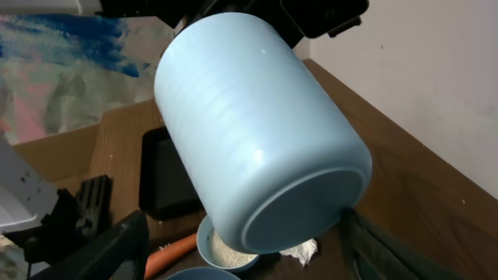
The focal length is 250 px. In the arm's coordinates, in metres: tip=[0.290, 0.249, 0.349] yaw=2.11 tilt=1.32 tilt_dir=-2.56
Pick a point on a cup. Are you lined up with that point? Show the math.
Cup: pixel (257, 133)
Going straight down, the gripper lands at: (246, 231)
Gap right in the image ≈ 0.009 m
Gap up in the image ≈ 0.007 m
Image right, in the arm's axes = (cos(yaw), sin(yaw)) = (cos(2.11), sin(2.11)) = (-0.513, 0.858)
Image up, in the arm's axes = (-sin(yaw), cos(yaw)) = (-0.858, -0.513)
Move = gap right · image right + gap up · image up = 0.009 · (-0.513, 0.858) + 0.007 · (-0.858, -0.513) = (-0.011, 0.004) m
Goal = tip + move = (0.290, 0.249) + (-0.011, 0.004) = (0.279, 0.253) m
Length of the move = √((-0.011)² + 0.004²) = 0.012 m
Lined up (within 0.02 m)? 0.012 < 0.02, so yes
